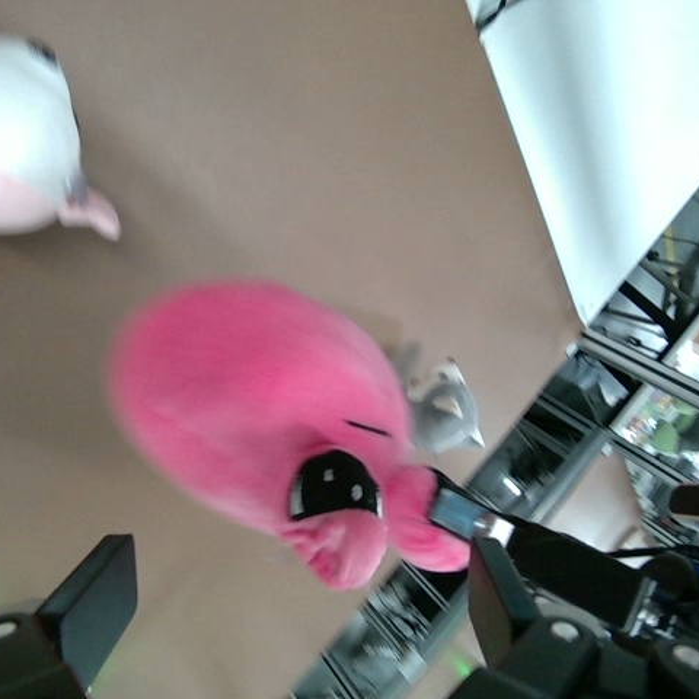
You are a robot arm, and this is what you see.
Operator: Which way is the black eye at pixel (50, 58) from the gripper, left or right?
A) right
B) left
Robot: B
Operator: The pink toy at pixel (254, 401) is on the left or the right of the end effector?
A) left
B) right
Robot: A
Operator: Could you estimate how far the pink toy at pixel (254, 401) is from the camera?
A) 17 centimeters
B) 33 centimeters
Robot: B
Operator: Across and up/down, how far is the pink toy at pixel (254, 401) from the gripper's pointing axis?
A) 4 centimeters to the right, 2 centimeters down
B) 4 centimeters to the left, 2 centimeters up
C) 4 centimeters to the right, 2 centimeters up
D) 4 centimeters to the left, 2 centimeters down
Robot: B
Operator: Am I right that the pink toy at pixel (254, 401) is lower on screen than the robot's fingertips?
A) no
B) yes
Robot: A
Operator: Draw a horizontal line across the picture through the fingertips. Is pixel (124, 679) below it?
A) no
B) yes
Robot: B
